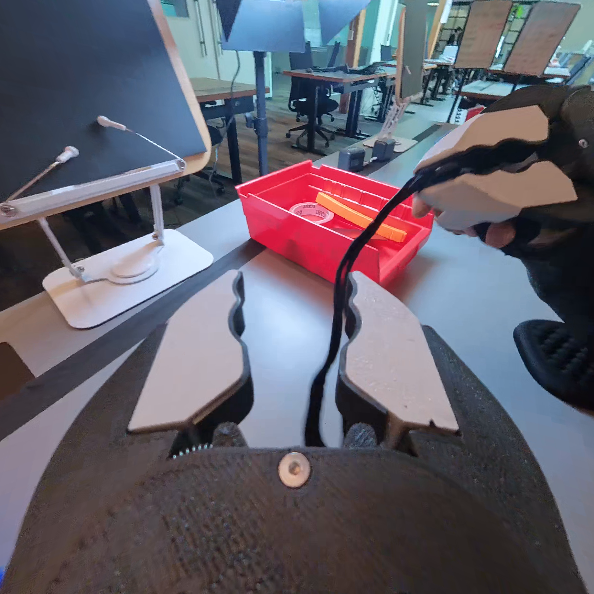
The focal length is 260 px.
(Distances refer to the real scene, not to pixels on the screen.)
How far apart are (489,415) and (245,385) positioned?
6.2 cm

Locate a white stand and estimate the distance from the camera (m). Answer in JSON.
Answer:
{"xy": [126, 276], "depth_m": 0.415}

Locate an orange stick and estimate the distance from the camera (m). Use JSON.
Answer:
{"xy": [358, 219], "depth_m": 0.524}

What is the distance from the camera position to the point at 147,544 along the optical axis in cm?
4.2

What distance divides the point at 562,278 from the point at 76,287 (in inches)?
24.16

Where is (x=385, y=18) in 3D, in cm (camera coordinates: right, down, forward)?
(168.8, -532.6, 488.0)

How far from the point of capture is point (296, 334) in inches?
14.23

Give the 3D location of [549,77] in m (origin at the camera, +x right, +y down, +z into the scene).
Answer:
(2.518, -2.190, 2.564)

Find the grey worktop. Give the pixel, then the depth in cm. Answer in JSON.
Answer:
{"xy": [456, 300], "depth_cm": 42.0}

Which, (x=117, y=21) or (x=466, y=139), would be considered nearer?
(x=466, y=139)

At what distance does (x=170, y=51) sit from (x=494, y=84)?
3.48m

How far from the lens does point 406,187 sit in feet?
0.51

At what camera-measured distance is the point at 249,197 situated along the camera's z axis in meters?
0.44

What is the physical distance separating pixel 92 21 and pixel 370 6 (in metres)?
6.18

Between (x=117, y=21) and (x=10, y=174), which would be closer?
(x=10, y=174)

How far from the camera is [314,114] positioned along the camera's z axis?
2962mm

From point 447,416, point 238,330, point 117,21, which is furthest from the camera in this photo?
point 117,21

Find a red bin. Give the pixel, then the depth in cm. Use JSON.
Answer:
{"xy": [321, 246], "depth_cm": 39.3}

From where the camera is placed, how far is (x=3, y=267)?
149.2 cm

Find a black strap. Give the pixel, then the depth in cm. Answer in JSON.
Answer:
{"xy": [335, 333], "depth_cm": 26.8}

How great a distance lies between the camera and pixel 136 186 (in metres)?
0.34

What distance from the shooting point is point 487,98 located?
2027mm
